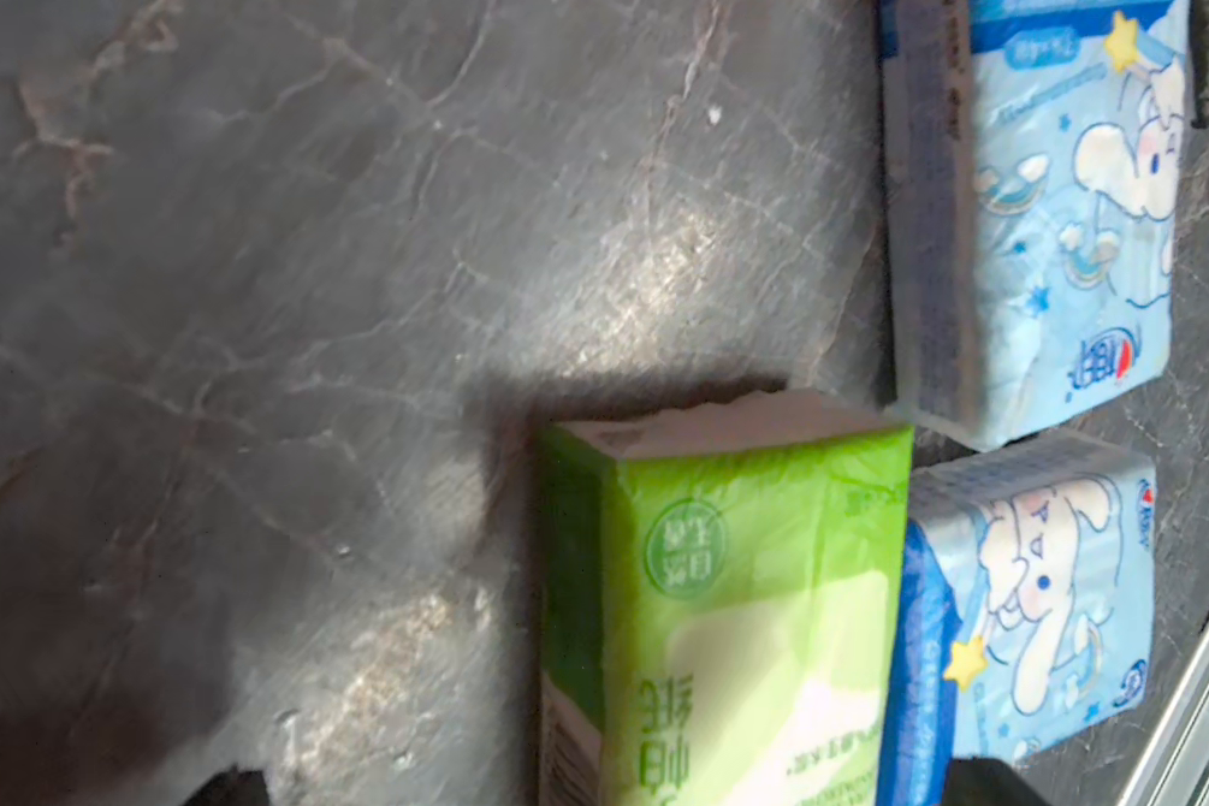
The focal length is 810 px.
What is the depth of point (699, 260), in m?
0.133
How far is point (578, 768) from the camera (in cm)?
11.8
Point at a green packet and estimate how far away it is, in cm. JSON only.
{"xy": [724, 694], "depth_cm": 11.2}
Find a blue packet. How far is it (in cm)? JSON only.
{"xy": [1023, 616], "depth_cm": 14.4}
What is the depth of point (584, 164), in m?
0.120
